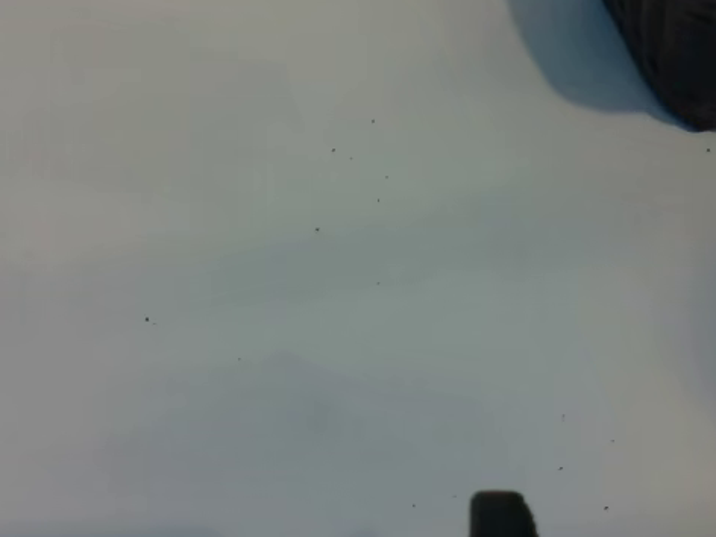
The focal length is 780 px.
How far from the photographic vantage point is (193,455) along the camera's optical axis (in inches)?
10.41

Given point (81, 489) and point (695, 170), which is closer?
point (81, 489)

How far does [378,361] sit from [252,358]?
0.148ft

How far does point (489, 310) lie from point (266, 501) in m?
0.10

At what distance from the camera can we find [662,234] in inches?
12.16

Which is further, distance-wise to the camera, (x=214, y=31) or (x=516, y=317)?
(x=214, y=31)

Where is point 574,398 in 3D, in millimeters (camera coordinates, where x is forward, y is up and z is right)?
(273, -46, 76)

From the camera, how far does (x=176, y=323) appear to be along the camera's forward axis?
0.29 m

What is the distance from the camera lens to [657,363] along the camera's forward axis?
0.917 feet

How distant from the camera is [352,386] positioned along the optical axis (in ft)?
0.91

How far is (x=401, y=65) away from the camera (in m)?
0.36

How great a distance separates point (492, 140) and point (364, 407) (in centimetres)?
13.2

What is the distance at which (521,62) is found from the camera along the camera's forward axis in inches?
14.07

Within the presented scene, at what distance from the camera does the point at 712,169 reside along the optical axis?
0.33m

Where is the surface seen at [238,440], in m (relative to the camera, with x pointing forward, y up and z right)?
(0.267, -0.058, -0.040)

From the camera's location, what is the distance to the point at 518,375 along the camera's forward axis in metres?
0.28

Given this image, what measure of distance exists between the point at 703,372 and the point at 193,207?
0.667 ft

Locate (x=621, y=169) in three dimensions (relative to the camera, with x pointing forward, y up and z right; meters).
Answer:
(0.326, 0.042, 0.110)

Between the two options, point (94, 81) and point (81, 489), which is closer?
point (81, 489)

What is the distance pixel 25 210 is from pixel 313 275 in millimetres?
118
